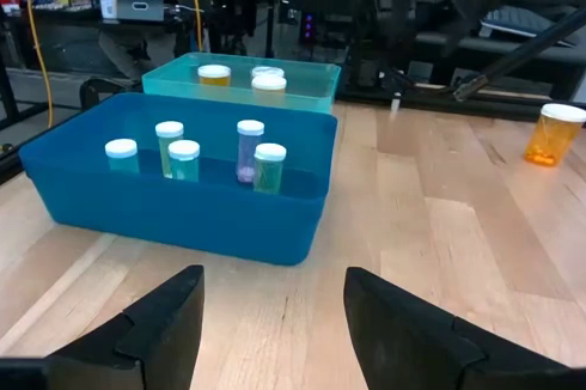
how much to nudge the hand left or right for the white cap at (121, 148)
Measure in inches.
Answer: 4.5 left
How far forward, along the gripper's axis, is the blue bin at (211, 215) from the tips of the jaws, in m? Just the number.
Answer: 0.186
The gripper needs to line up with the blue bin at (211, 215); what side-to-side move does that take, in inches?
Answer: 1.3 left
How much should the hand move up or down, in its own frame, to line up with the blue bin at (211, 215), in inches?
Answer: 1.7 down
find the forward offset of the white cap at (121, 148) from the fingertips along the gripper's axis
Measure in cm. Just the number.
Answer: 24.2
